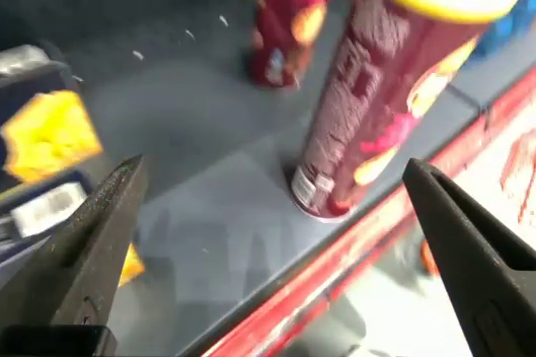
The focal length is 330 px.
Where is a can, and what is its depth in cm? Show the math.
Pixel: (289, 19)
Edge pixels: (253, 39), (311, 45)
Size in pixels = sqrt((311 - 253)^2 + (45 - 39)^2) = 58 px
Real size ≈ 6.0 cm
Depth = focal length * real size / size in pixels = 330 * 6.0 / 58 = 34.1 cm
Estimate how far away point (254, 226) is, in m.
0.29
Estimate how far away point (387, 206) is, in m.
0.33
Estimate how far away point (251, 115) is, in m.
0.35
